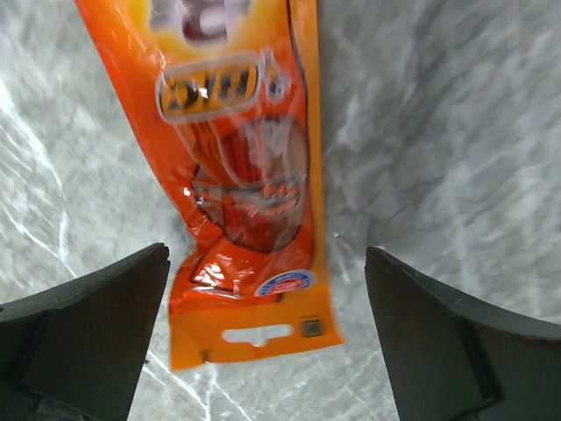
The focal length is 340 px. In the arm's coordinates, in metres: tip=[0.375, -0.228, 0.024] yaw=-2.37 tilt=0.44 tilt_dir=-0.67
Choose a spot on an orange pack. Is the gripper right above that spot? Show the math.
Orange pack: pixel (215, 78)
Where the gripper would land: (265, 253)
Offset right in the image ≈ -0.012 m
Offset up in the image ≈ 0.073 m
Image right, in the arm's axes = (cos(yaw), sin(yaw)) = (cos(-2.37), sin(-2.37)) = (-0.717, -0.697)
Image up, in the arm's axes = (-sin(yaw), cos(yaw)) = (0.697, -0.717)
Move = offset right · image right + offset up · image up = -0.012 · (-0.717, -0.697) + 0.073 · (0.697, -0.717) = (0.059, -0.044) m
New position = tip + move = (0.375, -0.228) + (0.059, -0.044) = (0.434, -0.272) m
Length of the move = √(0.059² + (-0.044)²) = 0.074 m
Lined up (within 0.02 m)? 0.074 ≥ 0.02, so no
